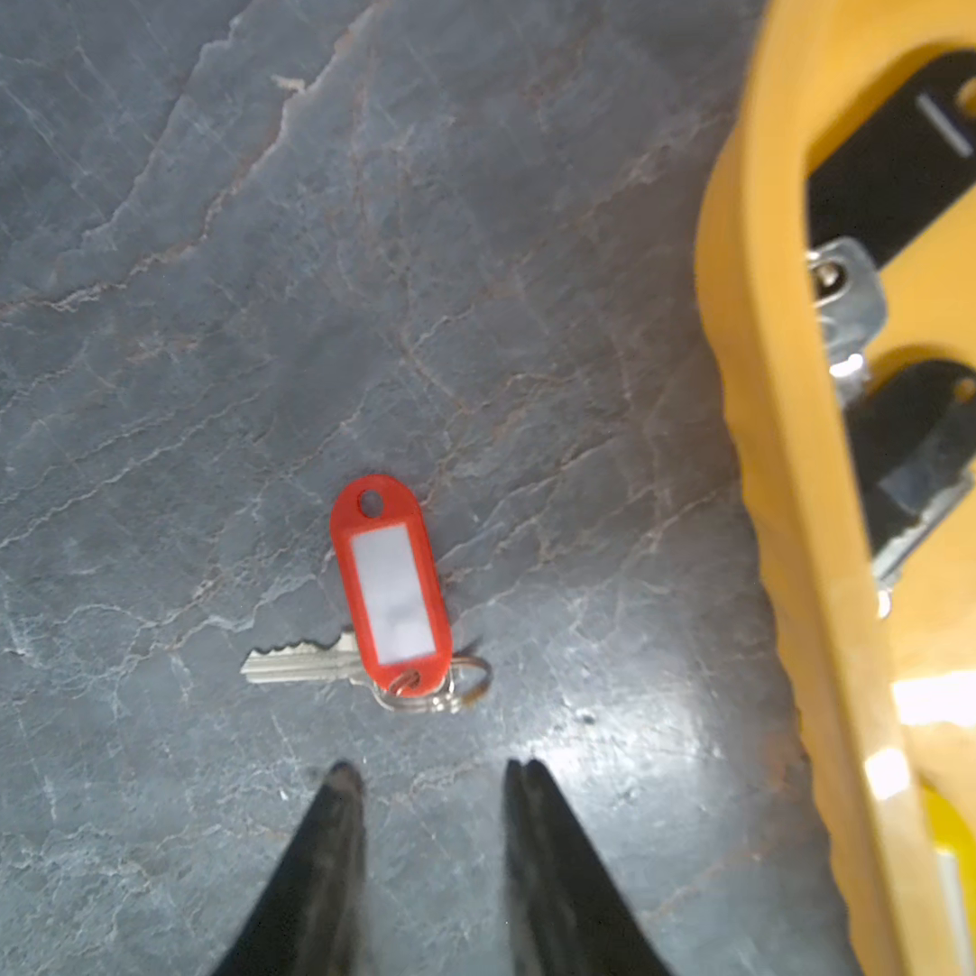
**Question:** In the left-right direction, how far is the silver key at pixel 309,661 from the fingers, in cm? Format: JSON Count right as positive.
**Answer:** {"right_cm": -3.0}

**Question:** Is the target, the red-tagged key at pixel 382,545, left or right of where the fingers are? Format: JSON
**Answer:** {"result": "left"}

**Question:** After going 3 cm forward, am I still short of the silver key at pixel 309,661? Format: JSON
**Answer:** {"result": true}

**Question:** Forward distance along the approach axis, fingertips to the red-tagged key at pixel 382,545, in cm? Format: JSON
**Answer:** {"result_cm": 5.2}

